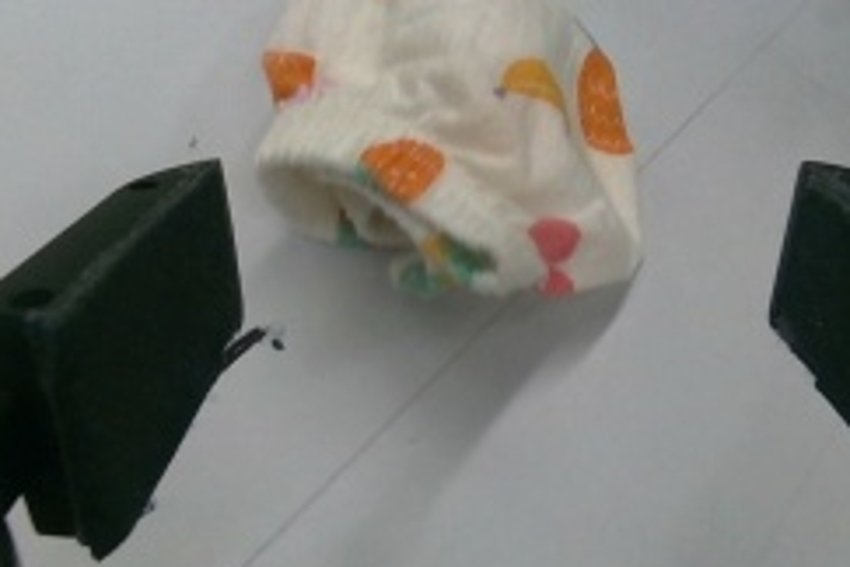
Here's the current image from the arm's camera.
Determine the physical width of the cloth. Measure in centimeters.
=> Roughly 8.1 centimetres.
I need the length of the cloth. Measure in centimeters.
=> Roughly 12.0 centimetres.
